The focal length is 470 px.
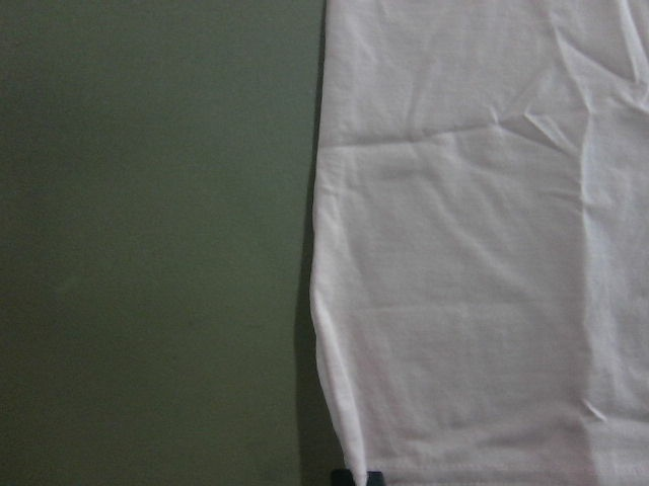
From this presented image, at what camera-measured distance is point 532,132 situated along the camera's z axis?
0.605 ft

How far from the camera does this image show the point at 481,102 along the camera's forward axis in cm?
18.3

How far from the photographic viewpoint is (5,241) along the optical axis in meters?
0.155

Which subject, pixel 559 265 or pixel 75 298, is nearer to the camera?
pixel 75 298

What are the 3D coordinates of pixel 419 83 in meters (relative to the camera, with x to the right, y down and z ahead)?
(0.036, -0.062, 0.181)

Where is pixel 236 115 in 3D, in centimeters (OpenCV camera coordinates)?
(-3.2, -4.7, 17.0)

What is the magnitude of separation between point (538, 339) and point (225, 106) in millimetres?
144

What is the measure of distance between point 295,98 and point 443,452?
13.9 centimetres

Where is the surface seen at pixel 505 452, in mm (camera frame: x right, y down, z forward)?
(65, 75, 171)

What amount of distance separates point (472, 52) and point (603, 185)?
0.243 ft

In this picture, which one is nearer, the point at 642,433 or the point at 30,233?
the point at 30,233

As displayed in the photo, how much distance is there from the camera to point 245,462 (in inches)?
6.26

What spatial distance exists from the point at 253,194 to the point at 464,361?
9.8 centimetres

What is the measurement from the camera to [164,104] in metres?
0.167

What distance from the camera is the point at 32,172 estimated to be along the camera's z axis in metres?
0.159

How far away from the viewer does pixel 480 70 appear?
0.605ft

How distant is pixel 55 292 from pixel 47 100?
0.216ft

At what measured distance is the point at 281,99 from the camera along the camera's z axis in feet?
0.567

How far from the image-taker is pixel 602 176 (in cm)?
18.6

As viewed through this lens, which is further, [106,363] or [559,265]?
[559,265]

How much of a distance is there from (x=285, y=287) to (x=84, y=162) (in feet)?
0.266
